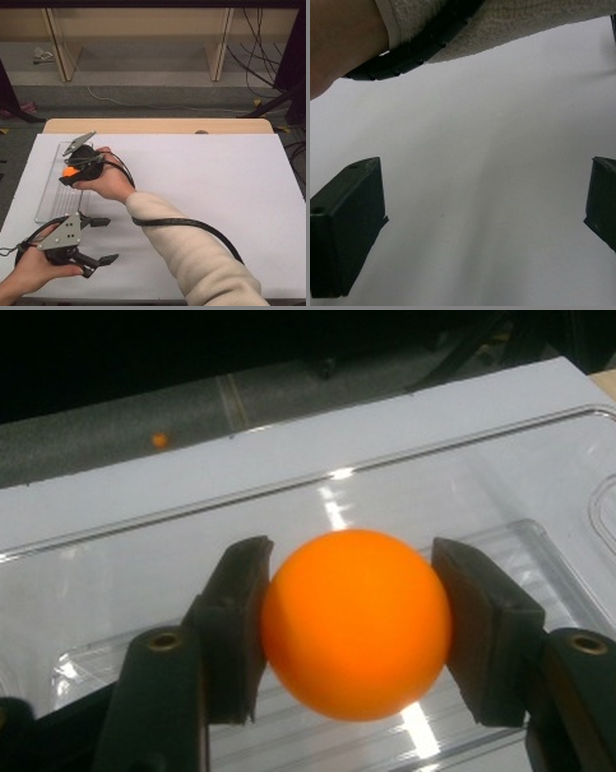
How far off is the spot at pixel (112, 724) from whoever took this picture, in cm?
5.0 cm, roughly.
depth from camera for the spot at pixel (408, 457)
(Unit: cm)
Around 15.9 cm.
From the camera's point of view, how much farther is the spot at pixel (339, 506) than the spot at pixel (595, 422), in cm?
Roughly 6.5 cm farther from the camera.
